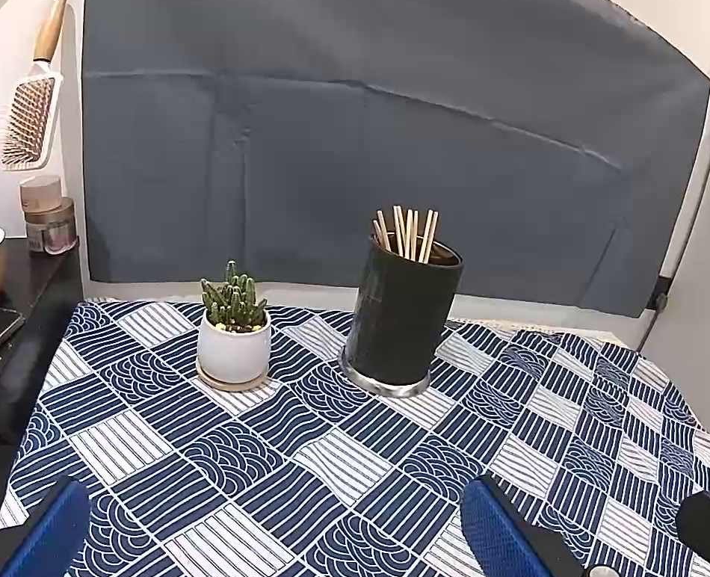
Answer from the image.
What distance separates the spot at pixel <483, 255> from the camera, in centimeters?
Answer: Around 77.6 centimeters.
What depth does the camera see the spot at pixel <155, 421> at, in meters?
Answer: The spot at pixel <155, 421> sits about 0.398 meters away.
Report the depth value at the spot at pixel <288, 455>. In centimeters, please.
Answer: Around 40.2 centimeters.
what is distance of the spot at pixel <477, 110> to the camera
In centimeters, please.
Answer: About 64.8 centimeters from the camera.
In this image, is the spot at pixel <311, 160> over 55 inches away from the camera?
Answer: No.
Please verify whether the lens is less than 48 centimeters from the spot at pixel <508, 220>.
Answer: No.
